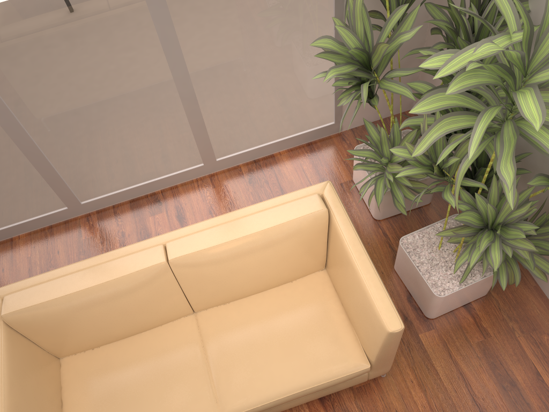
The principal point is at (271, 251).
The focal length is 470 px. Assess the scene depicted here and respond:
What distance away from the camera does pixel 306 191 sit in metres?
2.38

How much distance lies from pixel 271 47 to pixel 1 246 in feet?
7.77

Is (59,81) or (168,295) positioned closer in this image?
(168,295)

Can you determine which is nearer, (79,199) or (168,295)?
(168,295)

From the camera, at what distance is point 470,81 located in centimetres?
133

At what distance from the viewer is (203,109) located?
3.06m

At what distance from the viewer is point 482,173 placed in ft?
7.75

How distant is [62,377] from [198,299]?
0.81 metres

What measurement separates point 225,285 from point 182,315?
316 millimetres

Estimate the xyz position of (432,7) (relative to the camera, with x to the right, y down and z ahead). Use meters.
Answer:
(0.81, -1.23, 2.38)

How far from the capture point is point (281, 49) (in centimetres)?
287

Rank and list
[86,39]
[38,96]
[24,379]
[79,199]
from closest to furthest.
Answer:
[24,379], [86,39], [38,96], [79,199]

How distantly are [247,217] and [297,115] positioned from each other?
4.41 feet

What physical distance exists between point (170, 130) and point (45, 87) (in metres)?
0.78

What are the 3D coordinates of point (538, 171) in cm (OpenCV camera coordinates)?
(141, -42, 250)

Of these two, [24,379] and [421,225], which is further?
[421,225]

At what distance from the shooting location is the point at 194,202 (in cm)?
345

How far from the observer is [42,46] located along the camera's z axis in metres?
2.43

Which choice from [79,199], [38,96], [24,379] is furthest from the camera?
[79,199]

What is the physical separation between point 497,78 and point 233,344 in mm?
1657

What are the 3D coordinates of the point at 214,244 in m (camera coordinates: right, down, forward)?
(-0.27, -0.04, 2.23)

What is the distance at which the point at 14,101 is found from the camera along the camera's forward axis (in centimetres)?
262

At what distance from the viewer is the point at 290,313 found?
246 centimetres
